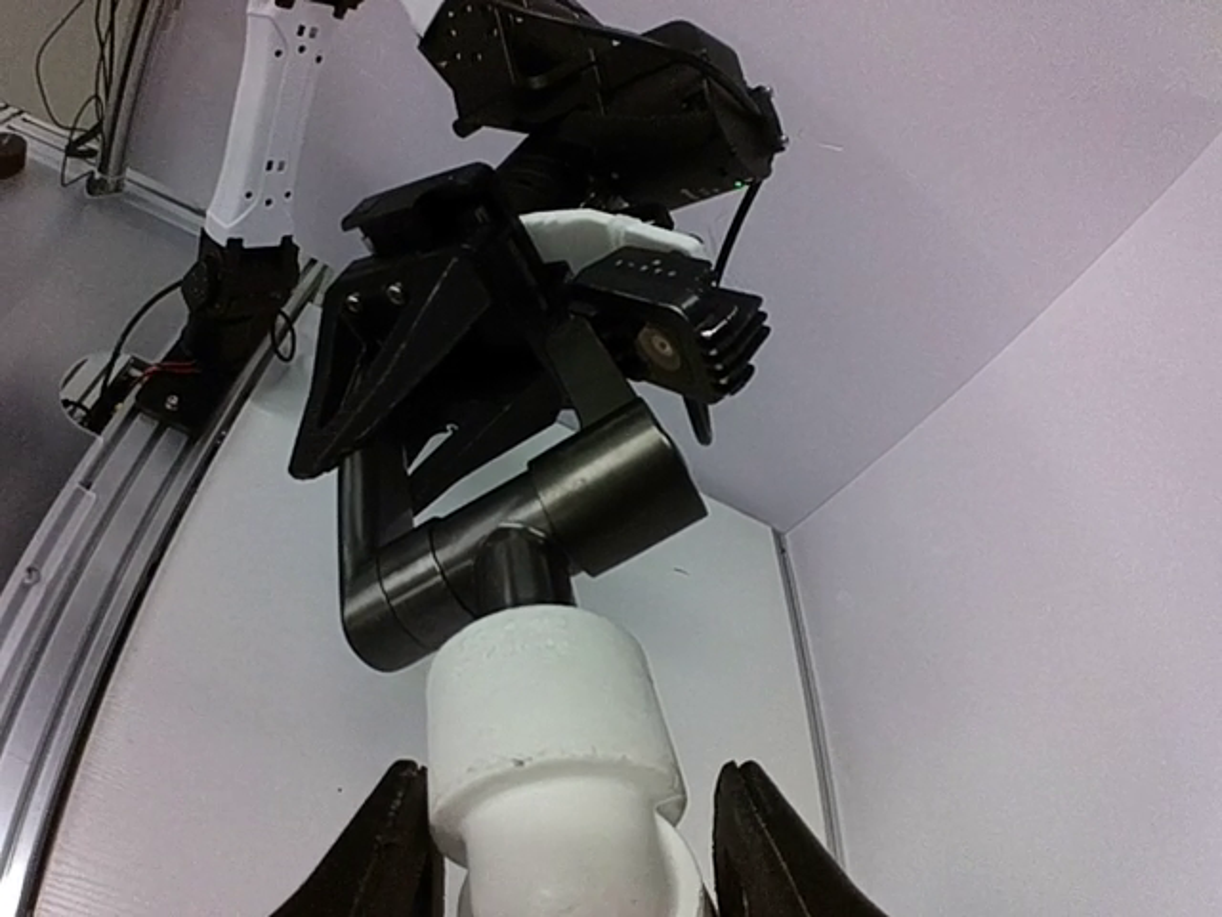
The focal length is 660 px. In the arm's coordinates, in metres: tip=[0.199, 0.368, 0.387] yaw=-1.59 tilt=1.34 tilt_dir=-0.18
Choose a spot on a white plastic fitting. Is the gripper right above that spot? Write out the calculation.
White plastic fitting: pixel (558, 801)
Spot straight below the gripper: (611, 789)
Offset right in the picture ~ -0.017 m
Offset up in the picture ~ -0.008 m
Picture right, in the arm's axes = (cos(yaw), sin(yaw)) = (cos(-1.59), sin(-1.59)) = (-0.019, -1.000)
Picture up, in the arm's axes = (-sin(yaw), cos(yaw)) = (1.000, -0.019)
Move = offset right * picture right + offset up * picture up = -0.017 * (-0.019, -1.000) + (-0.008) * (1.000, -0.019) = (-0.008, 0.017) m
New position = tip + move = (0.199, 0.368) + (-0.008, 0.017) = (0.191, 0.385) m
Length of the move = sqrt((-0.008)**2 + 0.017**2) = 0.019 m
Lined up (within 0.02 m)? 0.019 < 0.02, so yes
